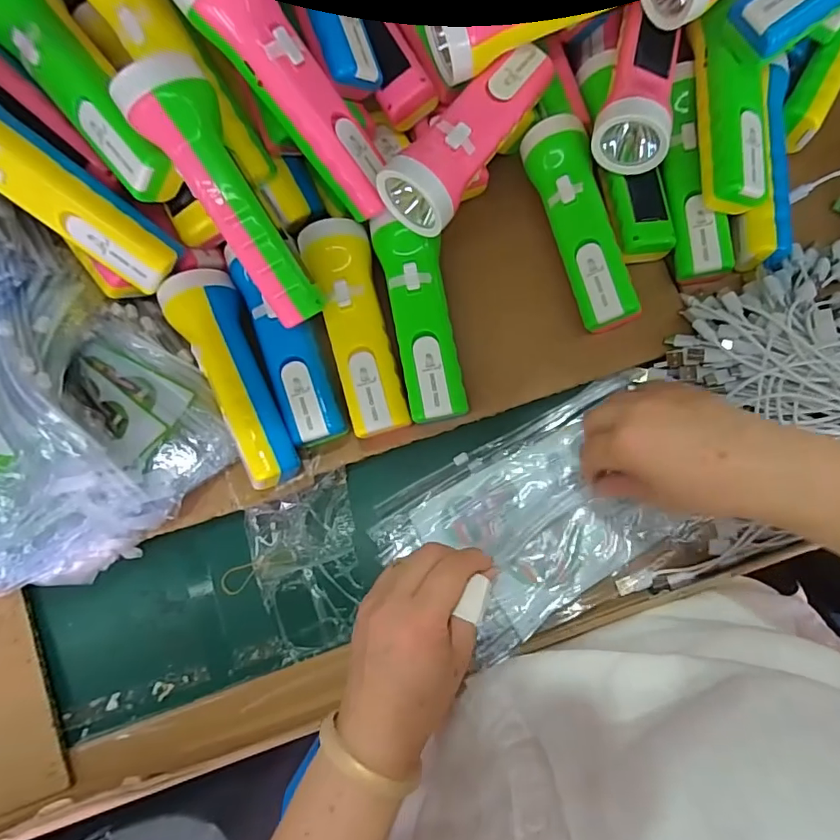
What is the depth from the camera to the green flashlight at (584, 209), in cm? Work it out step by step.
Opposite edges: (543, 118), (613, 326)
Real span across the line of sight: about 17.1 cm
Span in pixels = sqrt((613 - 543)^2 + (326 - 118)^2) = 219 px
Focal length: about 500 px
Depth = focal length * real span / span in pixels = 500 * 17.1 / 219 = 39.0 cm
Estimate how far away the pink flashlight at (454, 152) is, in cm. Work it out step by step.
Opposite edges: (538, 46), (396, 219)
Real span across the line of sight: about 16.2 cm
Span in pixels = sqrt((538 - 396)^2 + (219 - 46)^2) = 224 px
Depth = focal length * real span / span in pixels = 500 * 16.2 / 224 = 36.2 cm
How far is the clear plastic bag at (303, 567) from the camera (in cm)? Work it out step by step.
Opposite edges: (293, 492), (322, 652)
Real span across the line of sight: about 13.0 cm
Span in pixels = sqrt((322 - 293)^2 + (652 - 492)^2) = 163 px
Depth = focal length * real span / span in pixels = 500 * 13.0 / 163 = 39.9 cm
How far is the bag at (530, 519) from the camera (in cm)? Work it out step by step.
Opposite edges: (380, 553), (668, 376)
Real span across the line of sight: about 25.7 cm
Span in pixels = sqrt((668 - 380)^2 + (553 - 376)^2) = 338 px
Depth = focal length * real span / span in pixels = 500 * 25.7 / 338 = 38.0 cm
